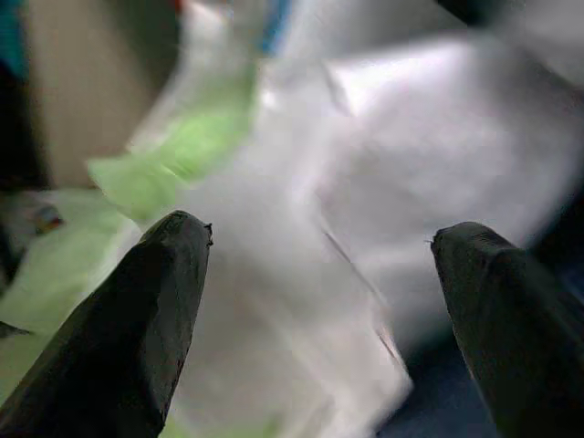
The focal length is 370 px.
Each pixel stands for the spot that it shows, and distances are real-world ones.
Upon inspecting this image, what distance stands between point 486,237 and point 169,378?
2.90 inches

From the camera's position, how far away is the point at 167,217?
96mm

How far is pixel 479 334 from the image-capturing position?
0.079m

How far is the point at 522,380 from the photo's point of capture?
0.065 metres

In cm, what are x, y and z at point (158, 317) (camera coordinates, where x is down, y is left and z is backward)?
(1.8, 2.3, -6.4)

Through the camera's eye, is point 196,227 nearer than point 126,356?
No

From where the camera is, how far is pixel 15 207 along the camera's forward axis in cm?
59.0

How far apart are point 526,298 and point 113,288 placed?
0.072 meters

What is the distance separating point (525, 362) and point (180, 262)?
0.066 m

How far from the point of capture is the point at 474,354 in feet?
0.266

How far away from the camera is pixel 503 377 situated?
0.232ft

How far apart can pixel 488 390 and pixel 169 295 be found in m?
0.067

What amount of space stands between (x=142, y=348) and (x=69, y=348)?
0.034 ft

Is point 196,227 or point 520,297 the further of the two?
point 196,227

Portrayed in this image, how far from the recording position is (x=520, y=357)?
6.5cm

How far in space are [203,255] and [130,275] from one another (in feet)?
0.107

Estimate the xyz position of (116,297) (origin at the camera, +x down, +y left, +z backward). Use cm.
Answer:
(1.4, 3.0, -6.2)

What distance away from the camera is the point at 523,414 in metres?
0.065

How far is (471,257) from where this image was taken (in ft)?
0.268

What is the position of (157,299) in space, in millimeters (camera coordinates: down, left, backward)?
(15, 23, -63)
